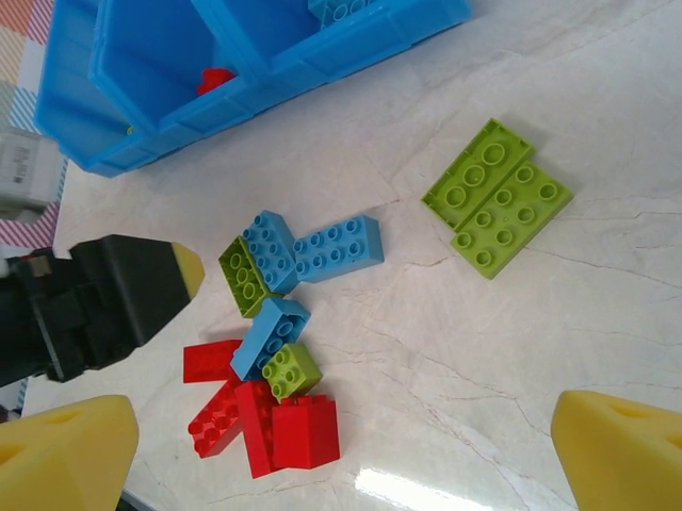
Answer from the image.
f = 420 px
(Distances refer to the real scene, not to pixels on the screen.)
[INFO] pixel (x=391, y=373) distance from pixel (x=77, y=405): 8.3 inches
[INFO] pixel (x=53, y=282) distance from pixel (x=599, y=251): 10.9 inches
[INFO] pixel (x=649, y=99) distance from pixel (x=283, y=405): 10.9 inches
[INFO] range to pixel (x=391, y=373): 10.7 inches
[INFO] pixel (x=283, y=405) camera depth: 11.2 inches
